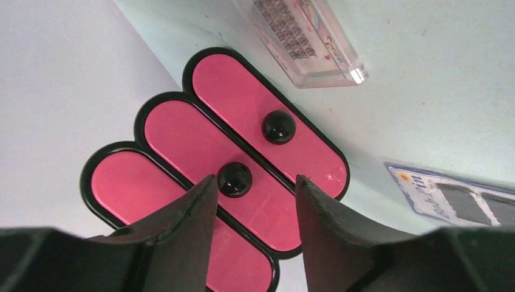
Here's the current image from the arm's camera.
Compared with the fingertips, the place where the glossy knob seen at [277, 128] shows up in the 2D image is higher.
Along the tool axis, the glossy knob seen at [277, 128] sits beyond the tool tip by 7.2 centimeters.
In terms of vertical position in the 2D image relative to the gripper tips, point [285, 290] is further down.
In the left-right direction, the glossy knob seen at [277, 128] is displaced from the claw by 1.8 centimeters right.
